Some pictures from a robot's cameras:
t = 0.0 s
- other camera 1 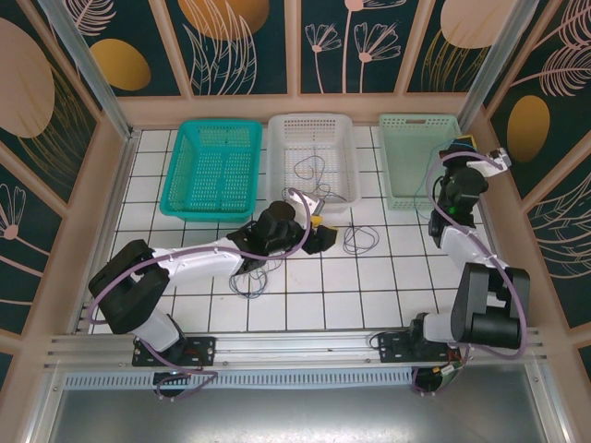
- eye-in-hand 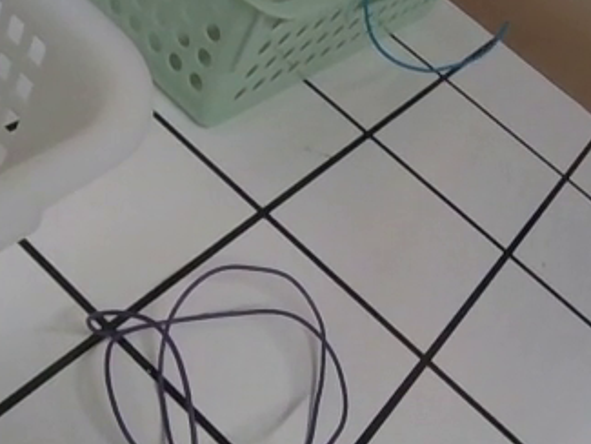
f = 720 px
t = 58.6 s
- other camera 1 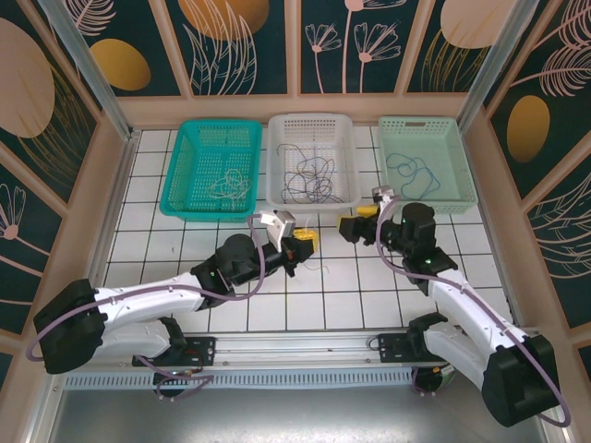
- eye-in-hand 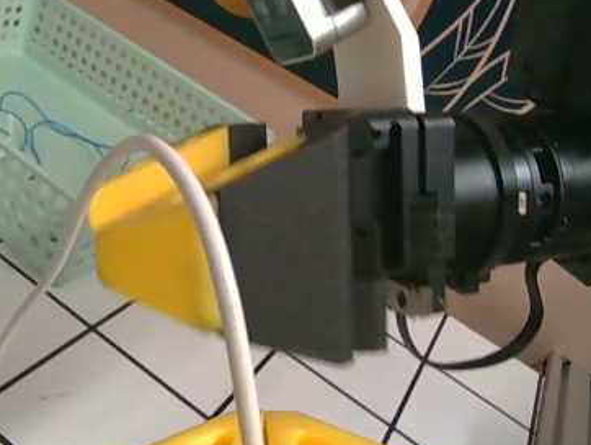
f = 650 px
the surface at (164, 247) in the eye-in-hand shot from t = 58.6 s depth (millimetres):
156
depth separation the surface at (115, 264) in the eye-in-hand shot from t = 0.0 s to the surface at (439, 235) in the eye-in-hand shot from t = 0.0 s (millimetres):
91
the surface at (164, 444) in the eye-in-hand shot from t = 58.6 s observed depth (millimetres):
79
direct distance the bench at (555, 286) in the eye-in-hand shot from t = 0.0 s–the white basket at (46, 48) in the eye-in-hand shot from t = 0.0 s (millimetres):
292
